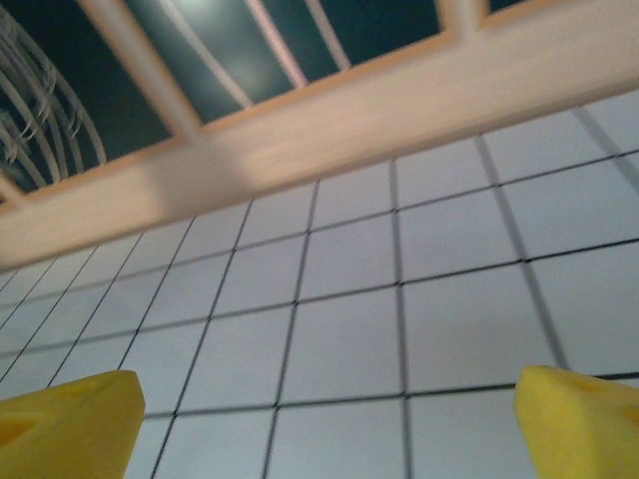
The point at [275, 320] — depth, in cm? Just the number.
37
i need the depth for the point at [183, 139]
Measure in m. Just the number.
0.52
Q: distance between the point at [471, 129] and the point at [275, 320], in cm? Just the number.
32
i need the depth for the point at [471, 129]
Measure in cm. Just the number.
47
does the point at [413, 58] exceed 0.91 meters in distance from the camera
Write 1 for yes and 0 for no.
0
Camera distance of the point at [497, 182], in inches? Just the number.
15
